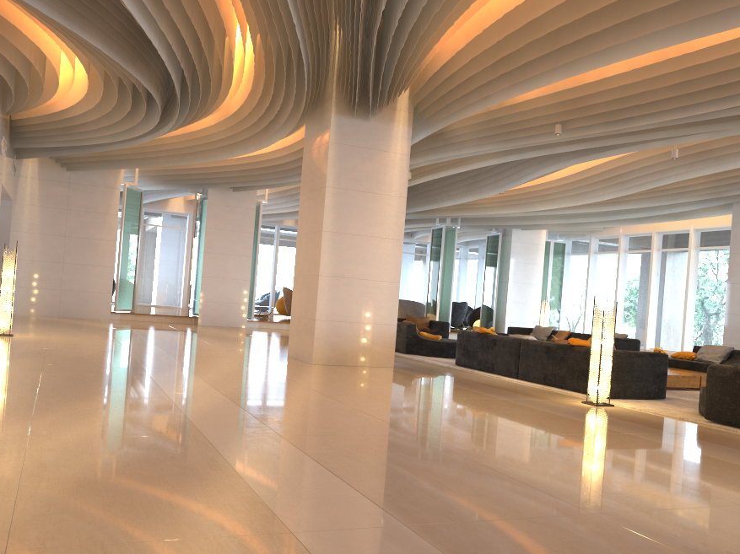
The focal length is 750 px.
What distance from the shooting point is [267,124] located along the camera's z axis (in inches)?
483

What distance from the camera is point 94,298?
18719mm

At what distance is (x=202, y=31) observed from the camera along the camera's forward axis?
28.9ft

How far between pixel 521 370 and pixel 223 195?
1158 centimetres

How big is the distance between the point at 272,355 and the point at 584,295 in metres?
14.6

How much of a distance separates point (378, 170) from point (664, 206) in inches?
358

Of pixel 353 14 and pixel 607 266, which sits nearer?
pixel 353 14

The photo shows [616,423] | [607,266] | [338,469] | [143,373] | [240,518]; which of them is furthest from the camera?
[607,266]

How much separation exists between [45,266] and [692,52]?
15324 mm

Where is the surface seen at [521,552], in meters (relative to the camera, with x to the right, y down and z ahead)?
(0.60, 1.08, 2.88)

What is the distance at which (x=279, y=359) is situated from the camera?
1091 cm

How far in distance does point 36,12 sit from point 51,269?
1118cm

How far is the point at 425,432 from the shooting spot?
5.53 metres

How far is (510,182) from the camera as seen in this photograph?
1546 cm

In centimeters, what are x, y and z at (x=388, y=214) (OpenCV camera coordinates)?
(27, -90, 1091)

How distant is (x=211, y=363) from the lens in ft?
31.4

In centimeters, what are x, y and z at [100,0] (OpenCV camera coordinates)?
(-280, -288, 806)

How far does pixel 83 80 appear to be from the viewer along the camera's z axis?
12.7 m

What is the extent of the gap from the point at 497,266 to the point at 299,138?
10.4 meters

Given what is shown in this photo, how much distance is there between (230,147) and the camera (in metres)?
14.4

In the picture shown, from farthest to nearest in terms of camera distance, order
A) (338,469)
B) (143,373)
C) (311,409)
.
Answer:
(143,373) > (311,409) > (338,469)

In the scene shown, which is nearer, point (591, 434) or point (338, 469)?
point (338, 469)
